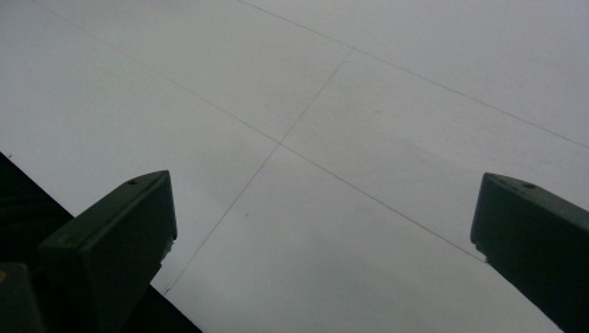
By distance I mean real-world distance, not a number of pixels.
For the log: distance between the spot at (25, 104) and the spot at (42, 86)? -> 18 millimetres
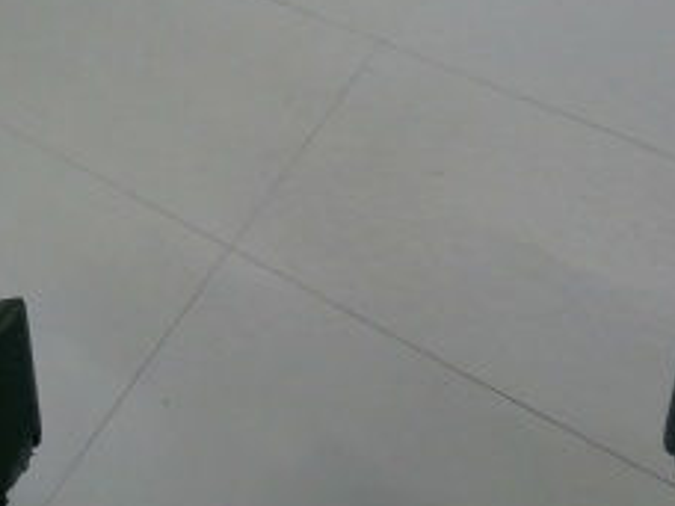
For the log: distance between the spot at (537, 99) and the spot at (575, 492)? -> 122 millimetres
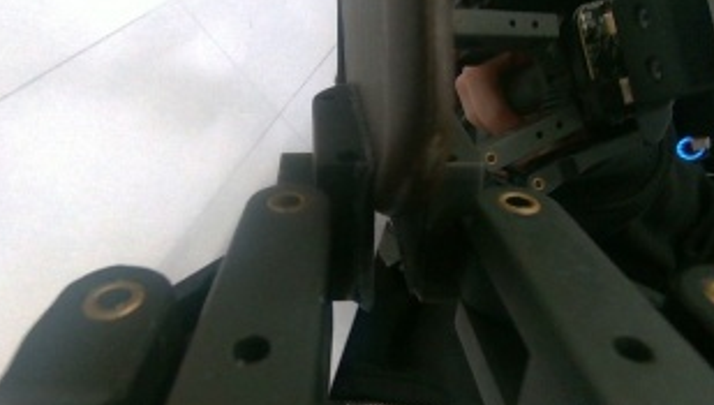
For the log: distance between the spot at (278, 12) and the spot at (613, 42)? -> 235 millimetres
